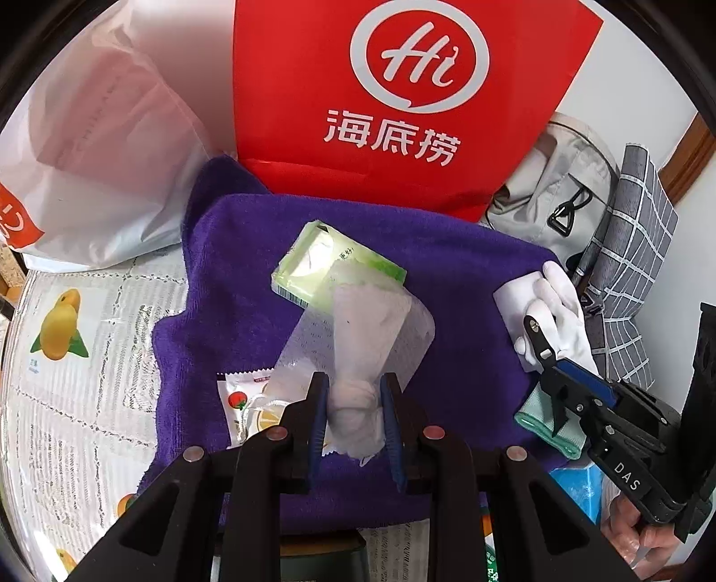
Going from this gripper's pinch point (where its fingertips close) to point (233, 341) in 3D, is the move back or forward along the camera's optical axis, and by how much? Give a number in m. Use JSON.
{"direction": "forward", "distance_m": 0.024}

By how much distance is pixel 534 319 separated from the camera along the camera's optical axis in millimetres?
177

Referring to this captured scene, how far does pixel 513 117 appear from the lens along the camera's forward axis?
136mm

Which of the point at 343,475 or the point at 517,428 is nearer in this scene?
the point at 343,475

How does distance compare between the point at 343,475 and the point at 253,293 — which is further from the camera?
the point at 253,293

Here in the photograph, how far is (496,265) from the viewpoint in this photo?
0.241 m

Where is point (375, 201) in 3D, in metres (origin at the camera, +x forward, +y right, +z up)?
(0.214, 0.018, 0.091)

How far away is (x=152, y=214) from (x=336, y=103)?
146 mm

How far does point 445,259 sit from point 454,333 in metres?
0.067

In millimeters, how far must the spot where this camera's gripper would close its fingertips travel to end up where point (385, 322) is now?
37

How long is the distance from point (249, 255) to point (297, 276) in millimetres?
40

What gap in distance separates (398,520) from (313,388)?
0.090 m

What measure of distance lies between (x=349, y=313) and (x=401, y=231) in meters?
0.103

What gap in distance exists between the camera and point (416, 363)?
18.1 cm

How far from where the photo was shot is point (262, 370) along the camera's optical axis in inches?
6.18

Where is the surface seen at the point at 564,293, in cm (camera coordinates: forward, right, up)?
(16.8, 16.3, 1.3)

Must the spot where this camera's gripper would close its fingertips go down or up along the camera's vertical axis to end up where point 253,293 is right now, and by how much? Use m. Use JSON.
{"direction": "up", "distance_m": 0.046}

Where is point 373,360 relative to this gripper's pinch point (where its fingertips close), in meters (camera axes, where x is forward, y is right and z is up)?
(0.003, 0.010, 0.011)

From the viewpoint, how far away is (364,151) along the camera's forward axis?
0.571 feet

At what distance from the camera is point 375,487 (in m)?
0.133

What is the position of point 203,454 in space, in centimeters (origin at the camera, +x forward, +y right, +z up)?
(6.2, -4.3, -4.1)

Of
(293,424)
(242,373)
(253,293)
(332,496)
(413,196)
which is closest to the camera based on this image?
(293,424)

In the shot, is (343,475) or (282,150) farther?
(282,150)

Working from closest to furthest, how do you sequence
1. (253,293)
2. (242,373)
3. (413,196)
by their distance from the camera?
(242,373), (253,293), (413,196)

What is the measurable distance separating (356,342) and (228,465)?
0.084 metres

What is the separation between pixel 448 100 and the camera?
131mm

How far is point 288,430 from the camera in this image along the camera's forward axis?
3.01 inches
